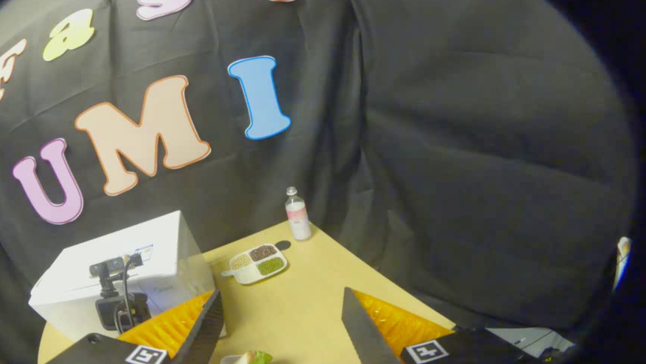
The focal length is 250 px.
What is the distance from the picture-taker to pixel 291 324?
17.09 inches

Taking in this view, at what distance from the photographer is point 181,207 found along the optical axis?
25.64 inches

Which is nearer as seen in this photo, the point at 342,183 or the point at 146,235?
the point at 146,235

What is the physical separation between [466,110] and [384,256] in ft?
2.74

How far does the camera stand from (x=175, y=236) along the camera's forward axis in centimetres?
41.0

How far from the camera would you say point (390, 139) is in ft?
2.80

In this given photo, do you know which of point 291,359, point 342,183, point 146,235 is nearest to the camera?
point 291,359

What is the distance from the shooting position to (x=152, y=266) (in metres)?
0.31

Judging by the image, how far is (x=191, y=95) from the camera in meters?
0.57

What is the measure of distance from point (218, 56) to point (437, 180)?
834 mm

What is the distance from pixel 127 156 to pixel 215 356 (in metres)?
0.65

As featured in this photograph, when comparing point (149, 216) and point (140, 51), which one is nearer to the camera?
point (140, 51)

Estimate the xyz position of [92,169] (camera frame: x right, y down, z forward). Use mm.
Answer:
(-678, -58, 465)

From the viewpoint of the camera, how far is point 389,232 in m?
1.04

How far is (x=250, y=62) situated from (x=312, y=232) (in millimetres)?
653

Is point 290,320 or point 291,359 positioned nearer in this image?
point 291,359

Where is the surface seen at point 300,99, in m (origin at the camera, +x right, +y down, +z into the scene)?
(-0.067, -0.313, 0.757)

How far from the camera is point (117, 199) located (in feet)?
1.75

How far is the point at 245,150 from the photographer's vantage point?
2.337ft

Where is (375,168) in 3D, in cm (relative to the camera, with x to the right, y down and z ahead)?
(21.4, -6.5, 95.6)

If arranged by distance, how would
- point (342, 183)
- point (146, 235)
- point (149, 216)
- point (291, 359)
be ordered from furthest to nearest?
point (342, 183), point (149, 216), point (146, 235), point (291, 359)

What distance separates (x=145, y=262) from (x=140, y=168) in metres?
0.38

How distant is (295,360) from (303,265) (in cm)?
31.7
